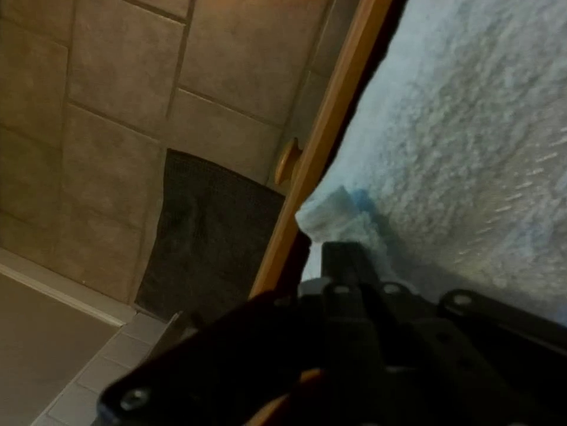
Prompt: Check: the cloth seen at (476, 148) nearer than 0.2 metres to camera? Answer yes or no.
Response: Yes.

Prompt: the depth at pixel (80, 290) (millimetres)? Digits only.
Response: 1499

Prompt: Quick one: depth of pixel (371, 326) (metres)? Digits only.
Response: 0.102

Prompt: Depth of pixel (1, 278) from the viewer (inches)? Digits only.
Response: 57.4

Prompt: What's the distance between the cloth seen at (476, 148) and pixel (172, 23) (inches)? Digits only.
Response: 43.2

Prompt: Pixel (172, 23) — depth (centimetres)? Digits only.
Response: 108.8

